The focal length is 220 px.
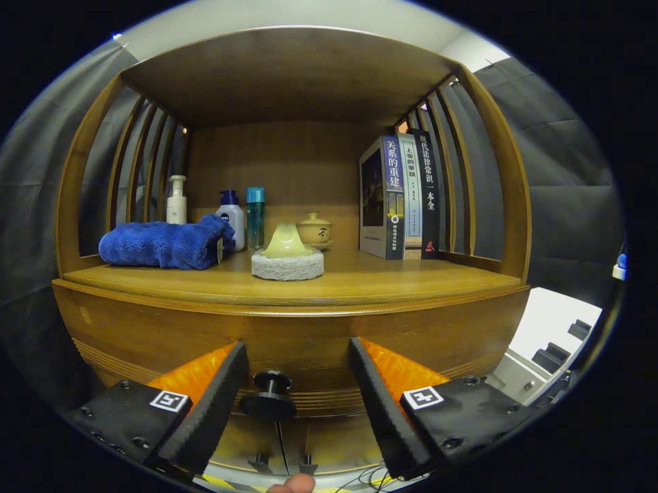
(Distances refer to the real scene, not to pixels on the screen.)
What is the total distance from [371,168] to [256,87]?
0.308m

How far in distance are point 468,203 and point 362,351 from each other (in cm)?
28.0

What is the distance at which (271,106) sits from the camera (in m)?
0.403

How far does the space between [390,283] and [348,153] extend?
1.473 ft

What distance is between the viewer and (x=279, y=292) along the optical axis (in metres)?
0.161

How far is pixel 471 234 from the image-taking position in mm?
277

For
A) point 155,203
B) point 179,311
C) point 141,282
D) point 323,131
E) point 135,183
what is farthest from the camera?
point 323,131

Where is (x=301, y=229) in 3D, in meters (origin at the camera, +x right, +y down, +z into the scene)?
(-0.056, -0.041, 0.450)

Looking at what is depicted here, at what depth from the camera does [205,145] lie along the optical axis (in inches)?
18.57

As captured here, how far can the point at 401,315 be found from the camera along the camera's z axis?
149mm

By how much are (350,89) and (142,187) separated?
48.0cm

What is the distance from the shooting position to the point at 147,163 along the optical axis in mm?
299

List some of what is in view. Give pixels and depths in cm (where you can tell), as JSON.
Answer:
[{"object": "dark round knob", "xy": [269, 397]}, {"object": "blue towel", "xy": [164, 243], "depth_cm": 21.8}, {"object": "drawer", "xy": [294, 356], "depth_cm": 14.2}]

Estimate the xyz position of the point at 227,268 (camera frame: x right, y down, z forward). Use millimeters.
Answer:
(-123, 31, 250)

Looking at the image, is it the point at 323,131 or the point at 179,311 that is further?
the point at 323,131

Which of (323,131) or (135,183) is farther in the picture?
(323,131)

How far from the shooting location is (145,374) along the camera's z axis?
12.5cm

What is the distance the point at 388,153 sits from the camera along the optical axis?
0.338 metres
